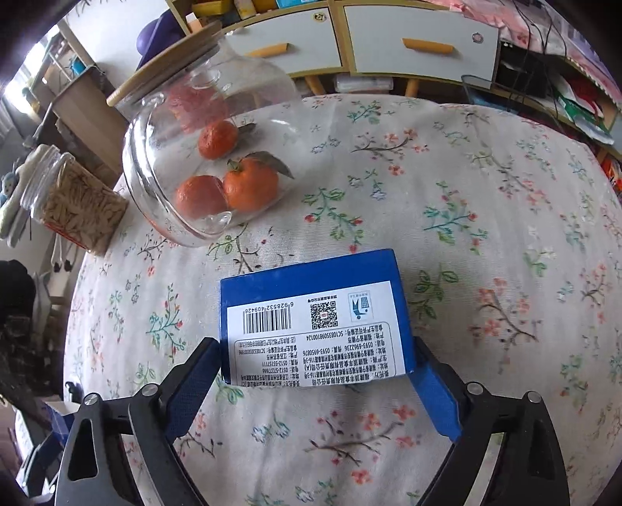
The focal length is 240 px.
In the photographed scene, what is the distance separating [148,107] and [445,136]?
20.6cm

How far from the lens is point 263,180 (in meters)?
0.142

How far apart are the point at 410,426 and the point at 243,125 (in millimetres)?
275

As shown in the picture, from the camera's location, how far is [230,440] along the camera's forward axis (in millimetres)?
110

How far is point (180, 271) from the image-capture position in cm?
16.0

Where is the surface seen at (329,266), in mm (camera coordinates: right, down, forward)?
(8, -3, 105)

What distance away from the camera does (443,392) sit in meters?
0.069

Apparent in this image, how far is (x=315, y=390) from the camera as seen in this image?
113mm

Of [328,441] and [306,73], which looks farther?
[306,73]

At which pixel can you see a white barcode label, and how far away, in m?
(315, 318), 0.099 m

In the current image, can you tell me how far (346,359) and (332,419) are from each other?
0.142 ft

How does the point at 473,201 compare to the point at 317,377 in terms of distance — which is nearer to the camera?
the point at 317,377

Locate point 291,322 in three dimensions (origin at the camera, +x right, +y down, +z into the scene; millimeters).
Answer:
(-9, 21, 101)

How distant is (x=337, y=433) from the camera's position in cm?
10.3

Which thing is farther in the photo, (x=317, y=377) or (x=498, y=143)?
(x=498, y=143)

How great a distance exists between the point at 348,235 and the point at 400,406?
0.100 meters

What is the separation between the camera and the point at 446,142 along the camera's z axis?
0.494ft

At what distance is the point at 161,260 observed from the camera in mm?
169
